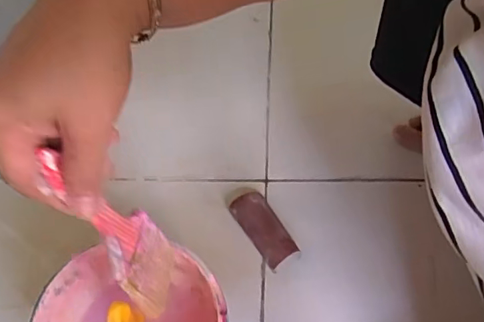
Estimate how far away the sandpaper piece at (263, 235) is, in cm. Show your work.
Edges: (238, 194), (285, 260)
Real size across the line of sight ≈ 9.7 cm
Size in pixels = √((285 − 238)² + (260 − 194)²) = 81 px
Focal length ≈ 490 px
Distance from the camera = focal length × real size ÷ size in pixels = 490 × 9.7 ÷ 81 = 58.7 cm
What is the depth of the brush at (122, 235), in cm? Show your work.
Edges: (43, 147), (163, 312)
Real size across the line of sight ≈ 13.9 cm
Size in pixels = √((163 − 43)² + (312 − 147)²) = 204 px
Distance from the camera = focal length × real size ÷ size in pixels = 490 × 13.9 ÷ 204 = 33.4 cm
